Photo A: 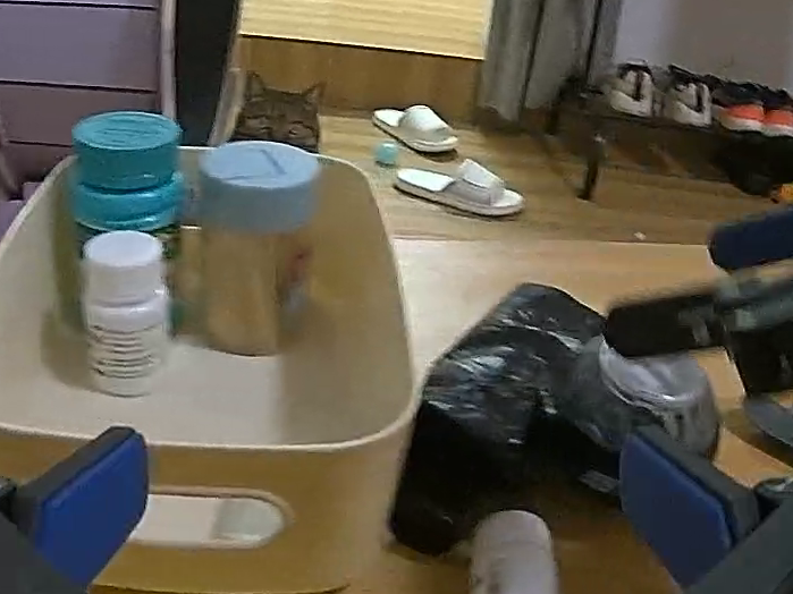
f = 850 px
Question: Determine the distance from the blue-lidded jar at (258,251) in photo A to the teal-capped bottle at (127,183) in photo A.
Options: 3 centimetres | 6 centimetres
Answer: 6 centimetres

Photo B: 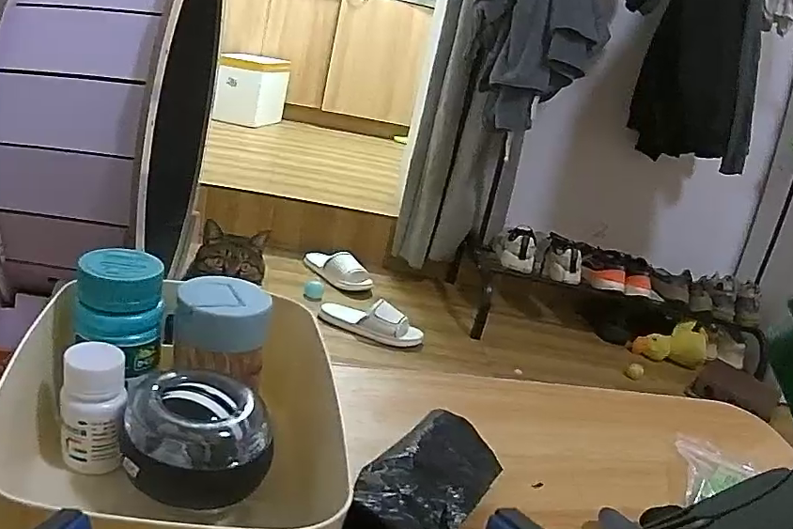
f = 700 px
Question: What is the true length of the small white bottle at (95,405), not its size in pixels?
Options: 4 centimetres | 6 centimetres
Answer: 6 centimetres

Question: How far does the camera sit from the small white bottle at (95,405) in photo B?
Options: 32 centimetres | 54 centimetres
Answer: 32 centimetres

